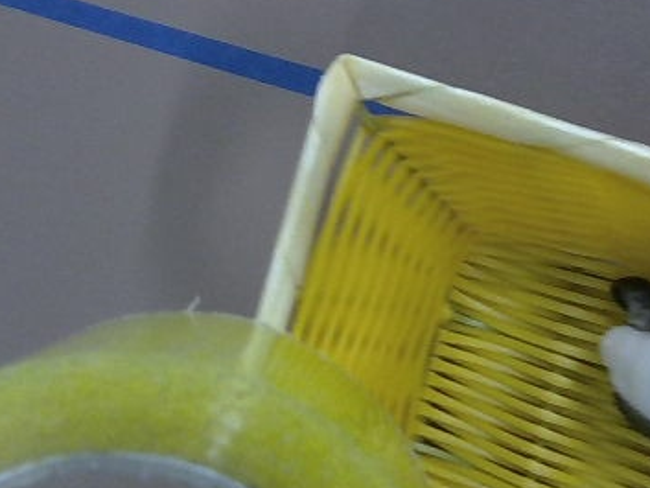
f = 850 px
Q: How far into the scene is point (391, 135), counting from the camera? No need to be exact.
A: Approx. 24 cm.
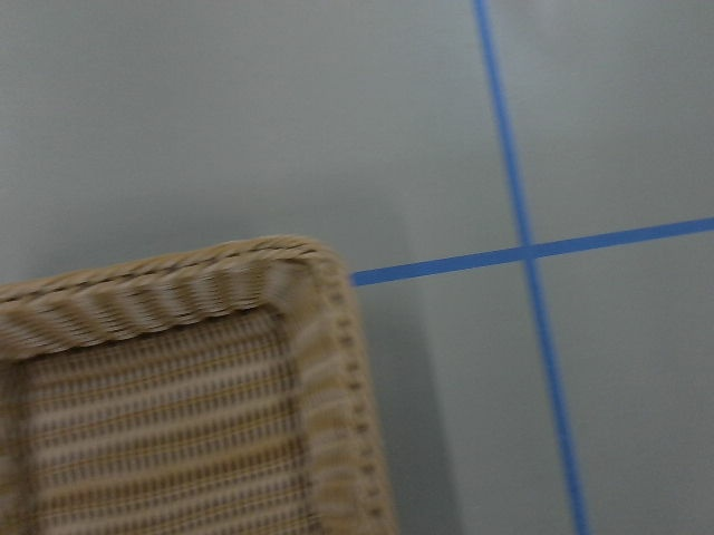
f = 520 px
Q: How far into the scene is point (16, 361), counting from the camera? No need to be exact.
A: Approx. 31 cm.
